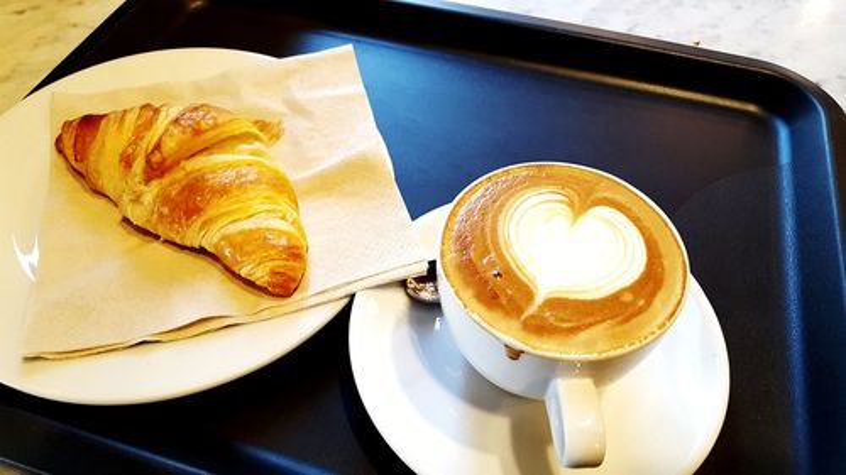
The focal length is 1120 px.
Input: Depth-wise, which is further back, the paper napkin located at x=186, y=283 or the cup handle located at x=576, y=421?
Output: The paper napkin sits farther back.
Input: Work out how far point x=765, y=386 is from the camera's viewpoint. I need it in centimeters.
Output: About 46.2cm.
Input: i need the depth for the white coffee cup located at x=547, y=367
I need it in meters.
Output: Estimated at 0.400m.
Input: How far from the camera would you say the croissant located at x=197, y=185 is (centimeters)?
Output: About 50.2cm from the camera.
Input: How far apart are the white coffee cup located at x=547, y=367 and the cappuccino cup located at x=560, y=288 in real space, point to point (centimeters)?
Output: Around 3.0cm.
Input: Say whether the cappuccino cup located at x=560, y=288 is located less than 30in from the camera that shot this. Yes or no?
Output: Yes.
